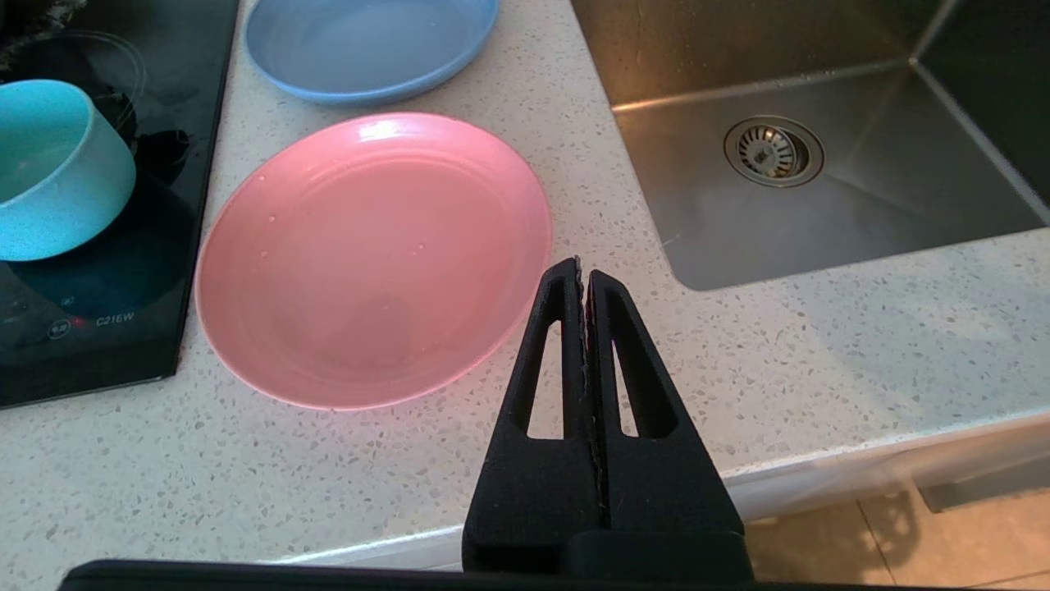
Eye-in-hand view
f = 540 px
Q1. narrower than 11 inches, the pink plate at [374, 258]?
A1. yes

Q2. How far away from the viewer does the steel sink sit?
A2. 22.3 inches

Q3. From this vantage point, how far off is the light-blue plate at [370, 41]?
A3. 16.7 inches

